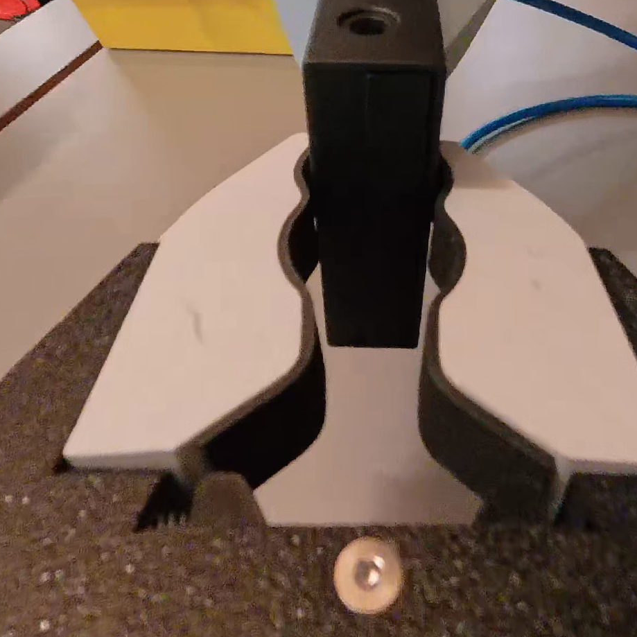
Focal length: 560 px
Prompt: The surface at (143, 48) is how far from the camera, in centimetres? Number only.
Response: 47.2

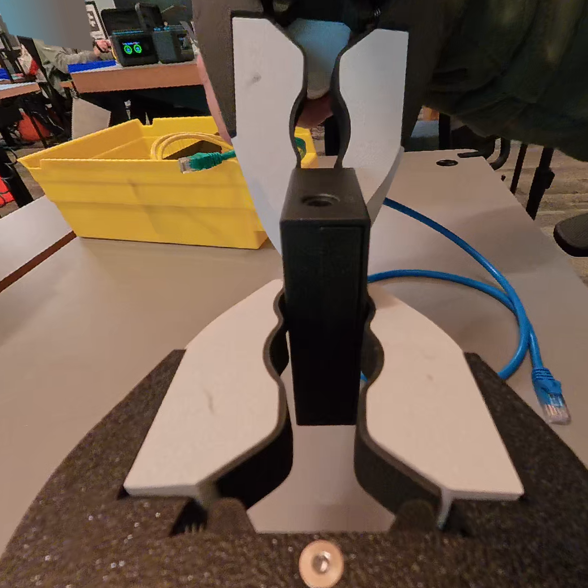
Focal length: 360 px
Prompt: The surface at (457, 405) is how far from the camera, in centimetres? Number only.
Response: 7.3

